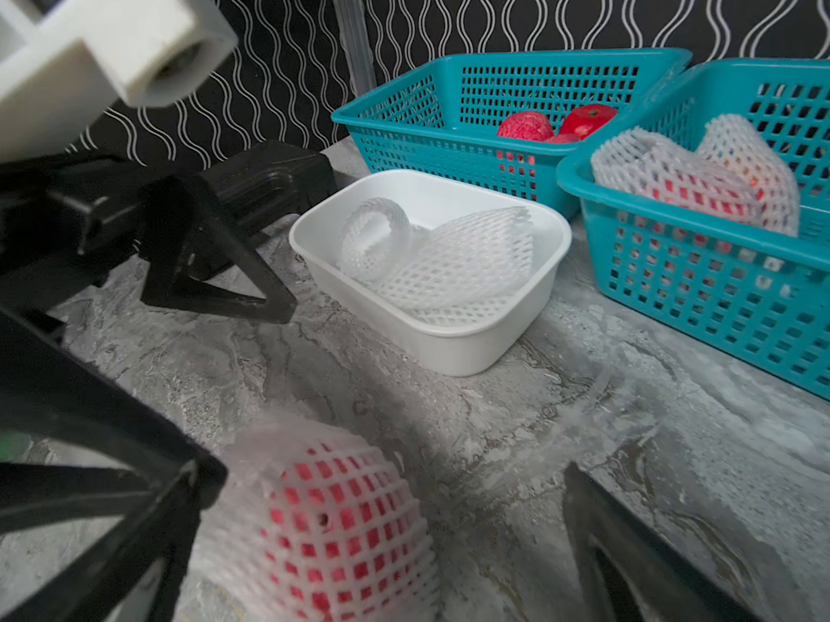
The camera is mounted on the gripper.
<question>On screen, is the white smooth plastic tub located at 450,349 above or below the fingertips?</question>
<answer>above</answer>
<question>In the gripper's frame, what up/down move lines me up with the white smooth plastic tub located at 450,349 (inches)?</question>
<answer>down by 2.3 in</answer>
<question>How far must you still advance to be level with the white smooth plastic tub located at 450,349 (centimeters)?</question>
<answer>14.2 cm</answer>
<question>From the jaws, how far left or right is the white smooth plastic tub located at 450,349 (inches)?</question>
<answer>right by 1.7 in</answer>
